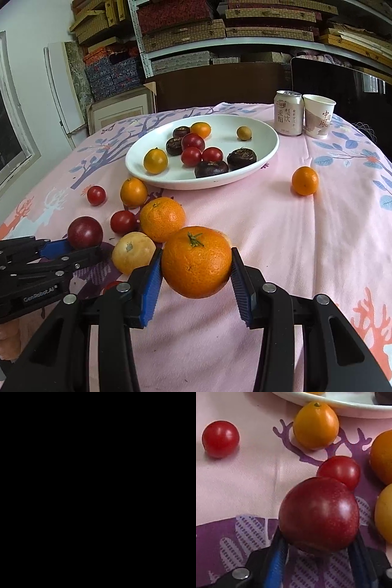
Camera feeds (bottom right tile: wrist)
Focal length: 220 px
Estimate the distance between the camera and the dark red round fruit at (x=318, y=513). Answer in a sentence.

The depth is 9.6 cm.

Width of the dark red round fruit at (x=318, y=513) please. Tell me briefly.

Best guess: 3.8 cm.

